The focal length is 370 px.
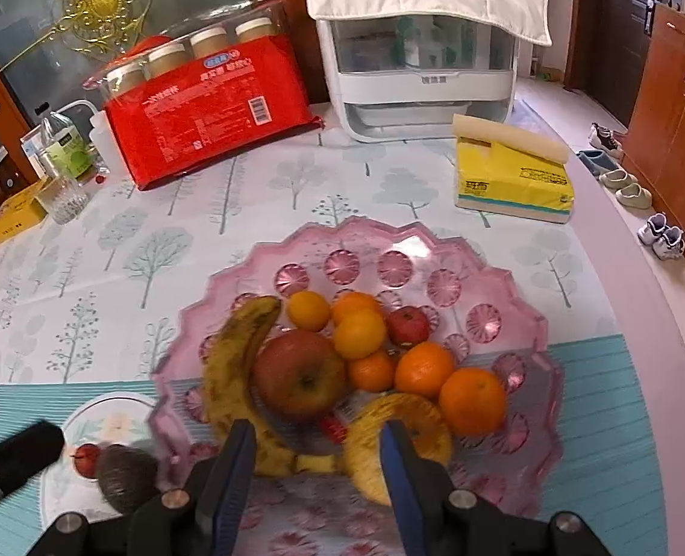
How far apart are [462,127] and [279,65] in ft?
0.913

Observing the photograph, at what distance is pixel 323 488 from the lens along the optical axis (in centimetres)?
22.5

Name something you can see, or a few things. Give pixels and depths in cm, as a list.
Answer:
- pink scalloped bowl [467, 274]: 27.0 cm
- white appliance [422, 69]: 39.5 cm
- red apple [301, 373]: 23.4 cm
- small red fruit [409, 325]: 26.3 cm
- yellow tissue pack [512, 184]: 35.2 cm
- spotted banana [235, 376]: 23.4 cm

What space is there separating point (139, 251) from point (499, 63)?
52.8cm

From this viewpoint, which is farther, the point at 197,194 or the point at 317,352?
the point at 197,194

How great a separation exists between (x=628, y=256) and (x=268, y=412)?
421mm

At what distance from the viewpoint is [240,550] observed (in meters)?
0.159

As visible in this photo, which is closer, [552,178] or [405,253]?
[405,253]

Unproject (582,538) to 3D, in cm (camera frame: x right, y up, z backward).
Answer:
(5.6, -5.5, -5.3)

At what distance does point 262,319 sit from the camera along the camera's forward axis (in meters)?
0.259

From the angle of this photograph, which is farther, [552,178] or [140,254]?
[140,254]

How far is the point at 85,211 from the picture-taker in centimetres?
52.0

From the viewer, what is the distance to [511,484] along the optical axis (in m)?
0.175

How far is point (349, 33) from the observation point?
1.203 feet

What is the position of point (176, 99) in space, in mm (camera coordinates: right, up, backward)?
(-225, 261, -438)

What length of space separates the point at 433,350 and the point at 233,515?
190mm

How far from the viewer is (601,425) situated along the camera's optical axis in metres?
0.233

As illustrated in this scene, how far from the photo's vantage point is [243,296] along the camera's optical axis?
28.6 centimetres
